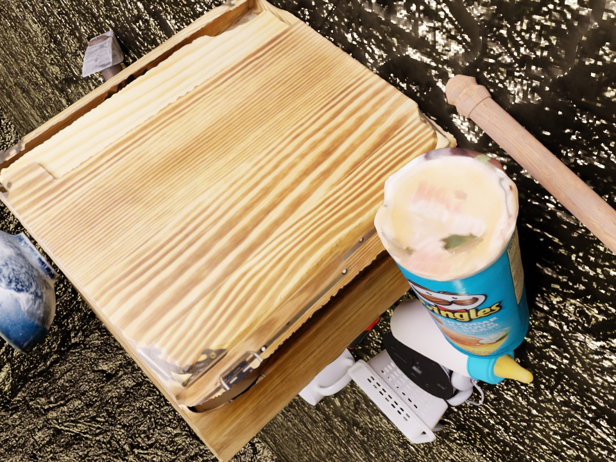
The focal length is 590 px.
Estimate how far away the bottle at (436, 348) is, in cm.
56.1
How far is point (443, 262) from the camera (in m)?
0.36
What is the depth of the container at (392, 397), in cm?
77.4
